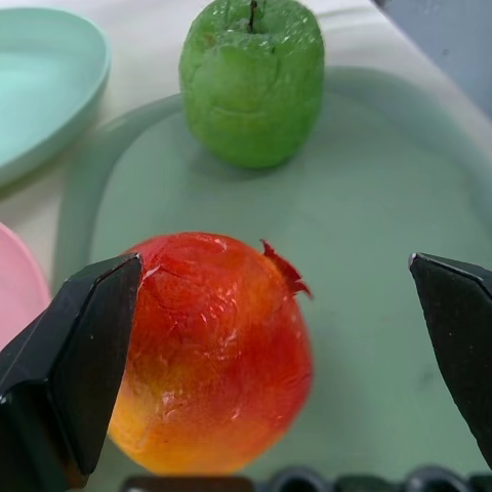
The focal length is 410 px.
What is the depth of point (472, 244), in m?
0.165
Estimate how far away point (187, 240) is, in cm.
12.1
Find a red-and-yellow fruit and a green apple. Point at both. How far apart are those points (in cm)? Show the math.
Red-and-yellow fruit: pixel (211, 350), depth ~ 10.0 cm
Green apple: pixel (253, 77), depth ~ 15.3 cm
Difference across the image ~ 9.1 cm
Depth difference = 15.3 - 10.0 = 5.3 cm
Total distance = sqrt(difference across the image**2 + depth difference**2) = sqrt(9.1**2 + 5.3**2) = 10.5 cm
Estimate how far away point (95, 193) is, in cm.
20.5
